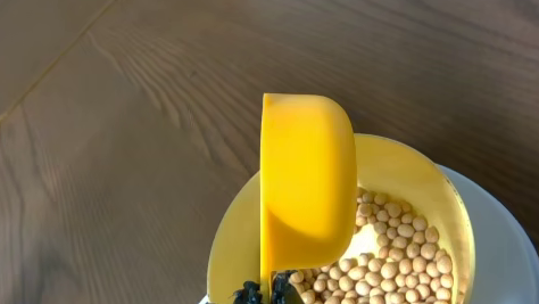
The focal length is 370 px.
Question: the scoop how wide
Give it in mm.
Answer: 29 millimeters

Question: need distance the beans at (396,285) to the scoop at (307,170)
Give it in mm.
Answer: 97 millimeters

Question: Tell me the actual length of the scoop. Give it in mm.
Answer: 56 millimeters

